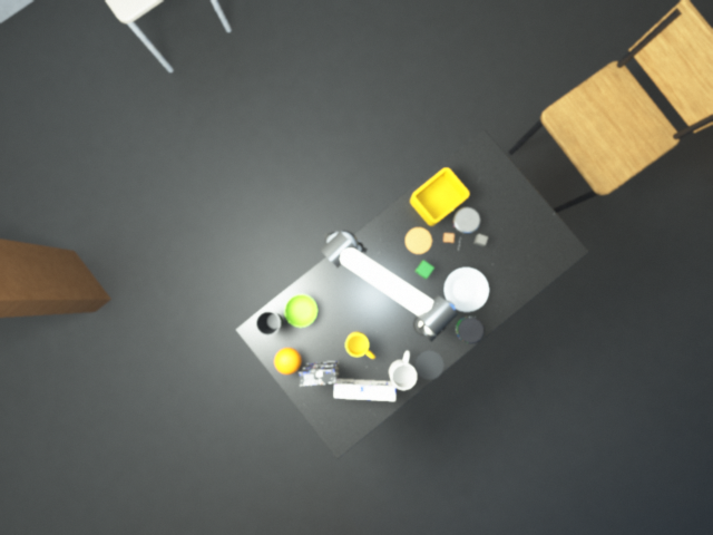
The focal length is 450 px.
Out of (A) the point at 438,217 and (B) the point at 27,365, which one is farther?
(B) the point at 27,365

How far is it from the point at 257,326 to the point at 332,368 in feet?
0.876

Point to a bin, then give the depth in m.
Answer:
[439,196], 1.477 m

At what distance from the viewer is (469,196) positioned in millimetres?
1479

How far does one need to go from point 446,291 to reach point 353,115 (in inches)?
51.58

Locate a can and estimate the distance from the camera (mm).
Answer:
(466, 221), 1438 mm

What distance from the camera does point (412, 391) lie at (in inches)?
56.70

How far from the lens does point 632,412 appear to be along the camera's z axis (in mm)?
2233

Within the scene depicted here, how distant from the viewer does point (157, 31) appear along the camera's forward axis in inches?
94.92

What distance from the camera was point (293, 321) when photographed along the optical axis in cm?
144.4

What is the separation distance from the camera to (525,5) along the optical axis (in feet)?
7.816

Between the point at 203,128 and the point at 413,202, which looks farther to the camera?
the point at 203,128

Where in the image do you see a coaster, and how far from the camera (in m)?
(418, 240), 1.468 m

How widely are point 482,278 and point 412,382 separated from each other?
15.88 inches

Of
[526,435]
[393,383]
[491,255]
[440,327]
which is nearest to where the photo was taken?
[440,327]

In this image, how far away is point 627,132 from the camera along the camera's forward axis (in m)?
1.862

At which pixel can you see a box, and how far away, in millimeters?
(364,389), 1352 millimeters

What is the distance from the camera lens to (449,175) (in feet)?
4.697

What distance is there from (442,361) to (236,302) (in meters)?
1.253

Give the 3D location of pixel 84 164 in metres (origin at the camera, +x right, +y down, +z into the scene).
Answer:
(-1.447, -0.547, 2.370)

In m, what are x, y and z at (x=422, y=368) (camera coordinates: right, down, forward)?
(0.214, 0.326, 1.441)
